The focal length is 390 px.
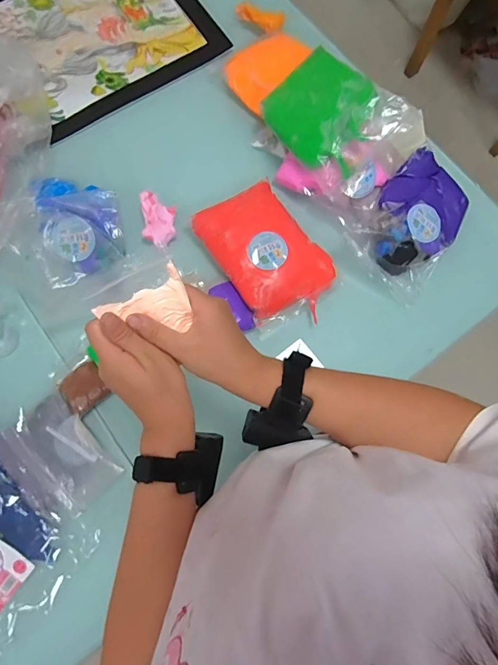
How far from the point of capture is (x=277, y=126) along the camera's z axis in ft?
2.306

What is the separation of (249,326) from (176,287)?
34.4cm

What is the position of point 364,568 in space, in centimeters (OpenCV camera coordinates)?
(5.7, 11.5, 19.0)

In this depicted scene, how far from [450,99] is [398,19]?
0.441 metres

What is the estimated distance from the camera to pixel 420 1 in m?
1.584

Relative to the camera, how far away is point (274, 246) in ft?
2.219

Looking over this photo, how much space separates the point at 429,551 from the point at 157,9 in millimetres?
1102

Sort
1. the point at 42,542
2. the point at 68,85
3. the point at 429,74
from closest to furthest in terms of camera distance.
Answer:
the point at 42,542 → the point at 68,85 → the point at 429,74

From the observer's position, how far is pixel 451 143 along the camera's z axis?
1700 millimetres

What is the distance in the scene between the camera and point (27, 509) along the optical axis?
60.5 cm

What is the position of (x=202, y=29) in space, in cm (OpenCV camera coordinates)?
(-10.2, -65.9, 84.5)

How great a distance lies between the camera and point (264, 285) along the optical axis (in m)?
0.675

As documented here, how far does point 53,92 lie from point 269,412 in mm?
832

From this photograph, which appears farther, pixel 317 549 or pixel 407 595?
pixel 317 549

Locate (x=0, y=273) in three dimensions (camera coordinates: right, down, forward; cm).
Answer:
(-45.6, -10.8, 71.1)

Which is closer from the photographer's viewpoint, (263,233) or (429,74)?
(263,233)

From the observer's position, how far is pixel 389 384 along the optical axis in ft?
1.193

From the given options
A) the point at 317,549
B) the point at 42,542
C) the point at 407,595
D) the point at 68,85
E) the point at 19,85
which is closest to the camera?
the point at 407,595

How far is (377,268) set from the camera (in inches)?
27.41

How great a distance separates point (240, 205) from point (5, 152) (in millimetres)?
440

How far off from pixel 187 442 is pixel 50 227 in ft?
1.787

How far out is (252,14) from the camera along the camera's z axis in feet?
2.674

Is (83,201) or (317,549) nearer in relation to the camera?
(317,549)
